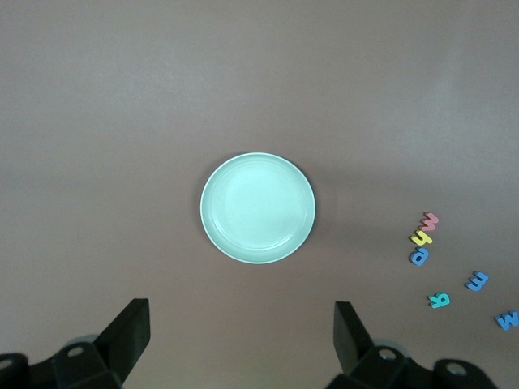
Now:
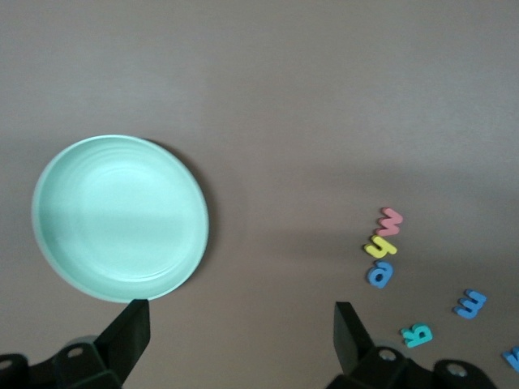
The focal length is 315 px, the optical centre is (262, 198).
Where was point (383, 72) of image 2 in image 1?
[436, 124]
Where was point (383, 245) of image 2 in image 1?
[424, 237]
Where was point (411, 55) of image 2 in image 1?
[455, 115]
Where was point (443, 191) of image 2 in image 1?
[466, 204]
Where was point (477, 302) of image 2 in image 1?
[481, 280]
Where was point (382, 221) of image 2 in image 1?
[424, 221]
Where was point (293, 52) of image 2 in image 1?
[380, 107]
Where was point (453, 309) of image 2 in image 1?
[465, 283]
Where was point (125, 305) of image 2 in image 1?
[244, 266]
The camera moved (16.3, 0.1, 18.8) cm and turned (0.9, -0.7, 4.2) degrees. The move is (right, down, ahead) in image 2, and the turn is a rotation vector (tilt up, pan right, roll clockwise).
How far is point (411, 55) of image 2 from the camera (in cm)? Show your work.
Same point in image 1: (455, 115)
Lens distortion: small
Corrected for the turn = (455, 115) rotated by (-0.9, 0.7, -4.2) degrees = (453, 106)
Shift in y = 106 - 55 = 51 px
Pixels from centre = 106 - 198 = -92 px
Depth = (focal length × move down - pixels from centre × move ahead) / shift = (315 × 0.1 - (-92) × 18.8) / 51 = (31.5 - (-1729.6)) / 51 = 1761.1 / 51 = 34.5 cm
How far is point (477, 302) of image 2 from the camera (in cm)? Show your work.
Same point in image 1: (481, 280)
Lens distortion: small
Corrected for the turn = (481, 280) rotated by (-0.9, 0.7, -4.2) degrees = (493, 269)
Shift in y = 269 - 302 = -33 px
Pixels from centre = 269 - 198 = 71 px
Depth = (focal length × move down - pixels from centre × move ahead) / shift = (315 × 0.1 - 71 × 18.8) / (-33) = (31.5 - 1334.8) / (-33) = -1303.3 / (-33) = 39.5 cm
